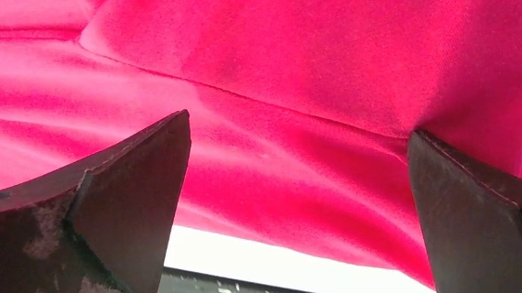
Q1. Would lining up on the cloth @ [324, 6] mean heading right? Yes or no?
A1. yes

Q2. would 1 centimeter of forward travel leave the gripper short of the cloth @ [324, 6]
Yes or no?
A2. yes

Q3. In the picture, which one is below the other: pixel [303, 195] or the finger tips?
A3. pixel [303, 195]

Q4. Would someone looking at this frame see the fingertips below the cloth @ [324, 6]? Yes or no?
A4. yes

